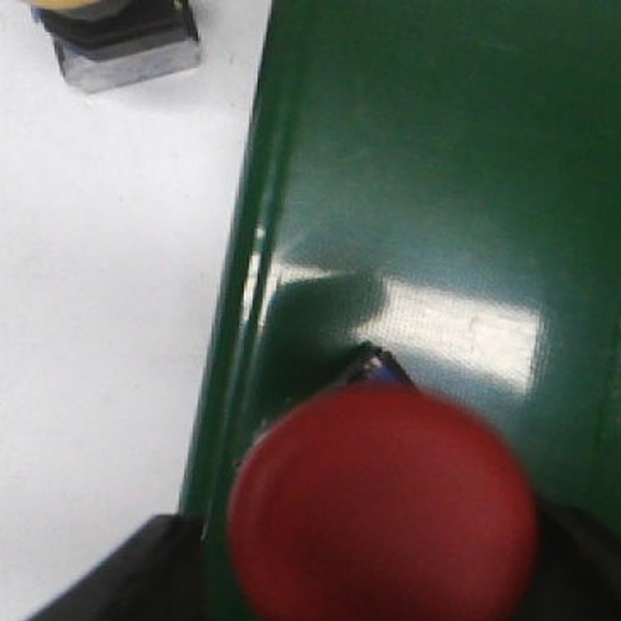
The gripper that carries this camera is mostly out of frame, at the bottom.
Up or down in my own frame, to aim at the red button?
=> Up
Estimate how far from the lens the red button is. (Unit: cm) No need to be exact.
=> 11 centimetres
